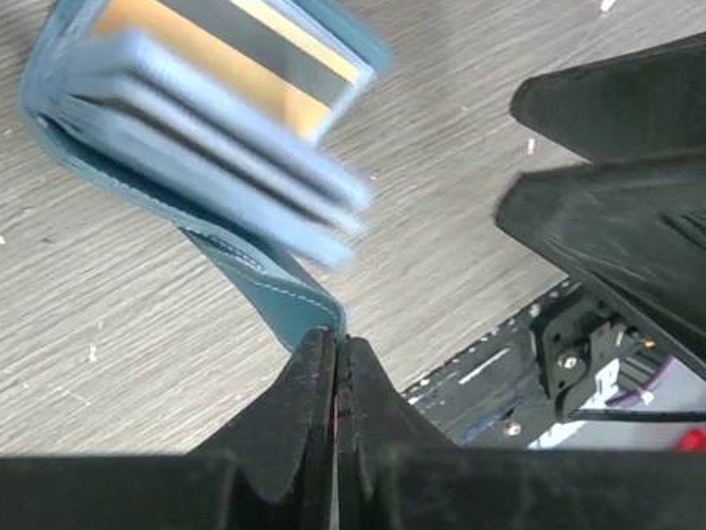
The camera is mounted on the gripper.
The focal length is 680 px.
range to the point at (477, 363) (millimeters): 391
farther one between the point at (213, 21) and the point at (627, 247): point at (213, 21)
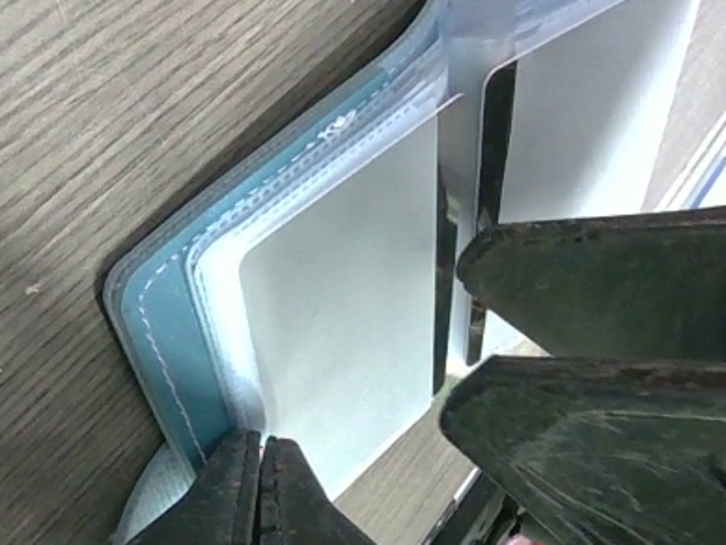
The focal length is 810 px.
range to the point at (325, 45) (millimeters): 130
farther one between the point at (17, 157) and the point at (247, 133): point at (247, 133)
